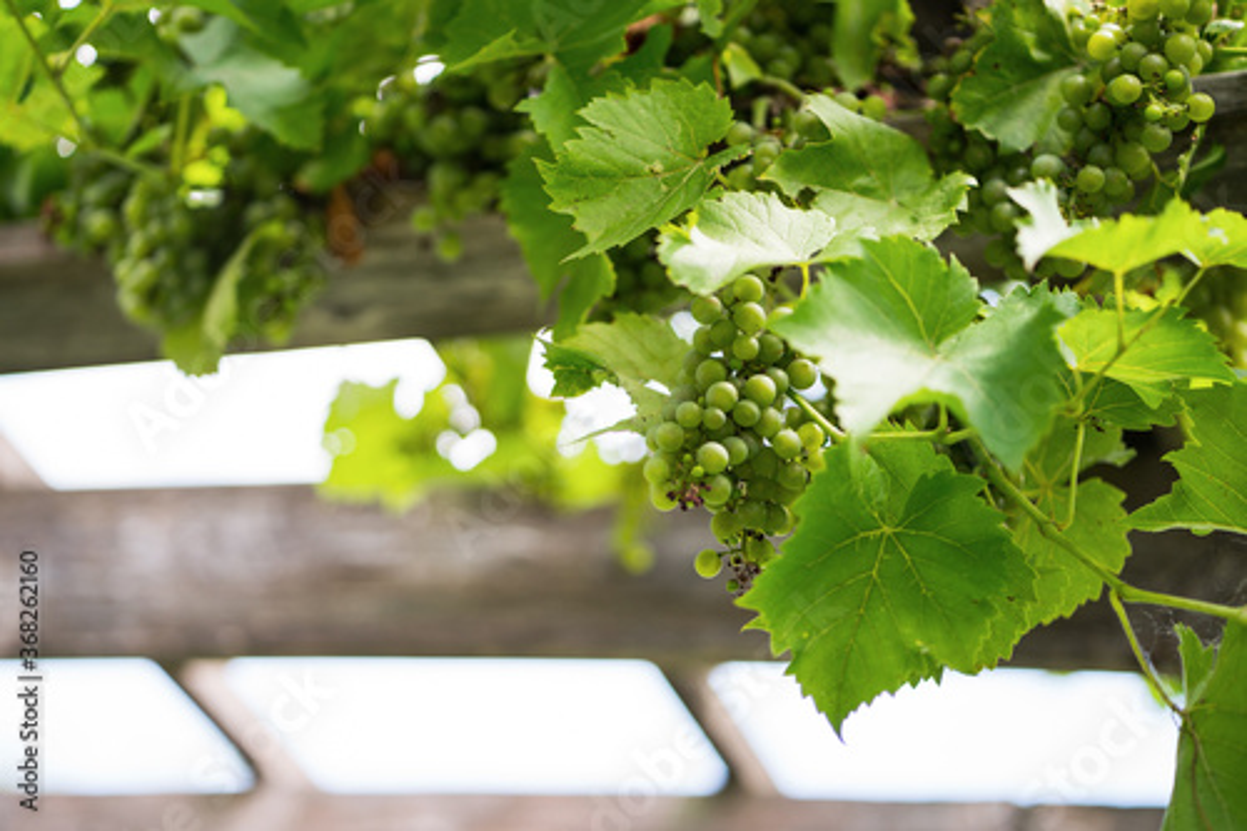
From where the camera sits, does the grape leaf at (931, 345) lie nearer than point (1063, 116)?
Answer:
yep
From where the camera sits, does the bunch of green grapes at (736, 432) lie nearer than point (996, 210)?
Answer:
yep
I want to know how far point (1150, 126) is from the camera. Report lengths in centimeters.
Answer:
88.4
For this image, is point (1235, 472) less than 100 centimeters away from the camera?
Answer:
yep
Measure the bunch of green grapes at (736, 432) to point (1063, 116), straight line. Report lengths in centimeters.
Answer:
26.7
